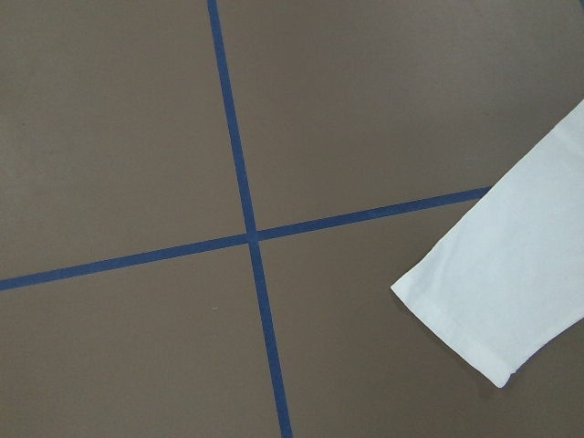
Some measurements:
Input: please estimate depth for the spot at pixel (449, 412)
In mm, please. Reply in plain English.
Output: The z-distance from the camera to the spot at pixel (449, 412) is 381 mm.
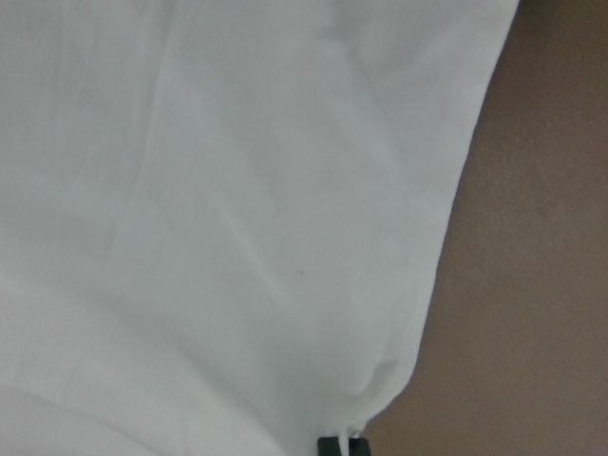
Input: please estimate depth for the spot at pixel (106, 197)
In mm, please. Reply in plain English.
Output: The z-distance from the camera to the spot at pixel (106, 197) is 208 mm.
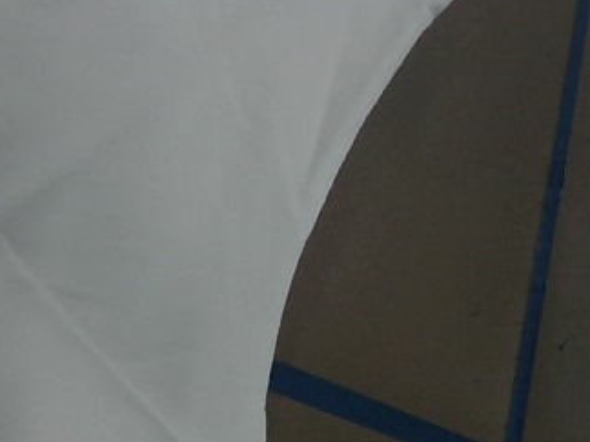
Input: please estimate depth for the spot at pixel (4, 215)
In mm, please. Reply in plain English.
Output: The z-distance from the camera to the spot at pixel (4, 215) is 218 mm.
